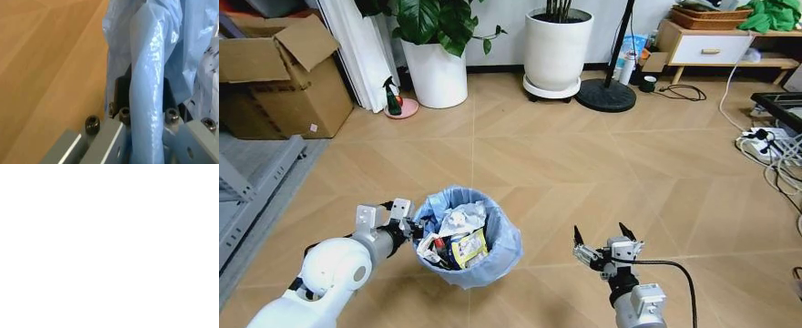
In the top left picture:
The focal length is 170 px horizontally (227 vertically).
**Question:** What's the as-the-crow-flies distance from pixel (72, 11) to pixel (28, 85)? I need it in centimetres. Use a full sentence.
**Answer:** Measured point to point, pixel (72, 11) and pixel (28, 85) are 22.9 centimetres apart.

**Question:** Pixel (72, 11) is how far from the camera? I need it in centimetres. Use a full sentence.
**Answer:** Pixel (72, 11) lies at roughly 57.8 centimetres from the camera.

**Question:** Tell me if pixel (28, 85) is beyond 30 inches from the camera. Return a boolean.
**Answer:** false

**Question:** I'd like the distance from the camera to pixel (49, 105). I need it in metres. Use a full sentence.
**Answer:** Looking through the camera, pixel (49, 105) is about 0.468 metres away.

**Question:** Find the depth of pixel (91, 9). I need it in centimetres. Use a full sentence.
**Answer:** Pixel (91, 9) has a depth from the camera of 58.3 centimetres.

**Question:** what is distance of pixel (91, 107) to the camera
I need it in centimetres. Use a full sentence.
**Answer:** From the lens, pixel (91, 107) is about 46.4 centimetres away.

